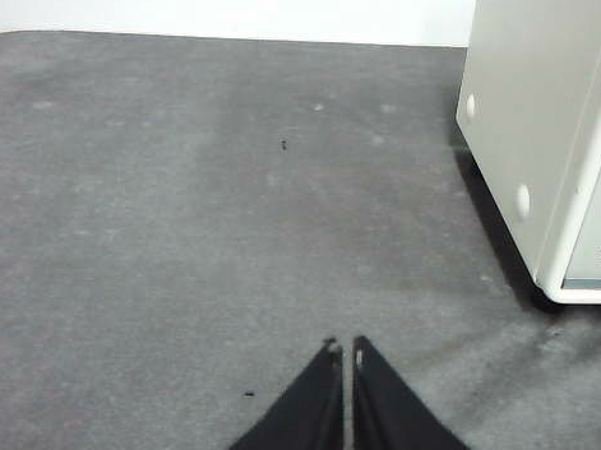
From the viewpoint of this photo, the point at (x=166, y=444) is 23.9 cm away.
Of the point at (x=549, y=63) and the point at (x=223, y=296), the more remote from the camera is the point at (x=223, y=296).
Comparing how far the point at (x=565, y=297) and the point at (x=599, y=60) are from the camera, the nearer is the point at (x=599, y=60).
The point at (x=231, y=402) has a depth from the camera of 25.6 cm.
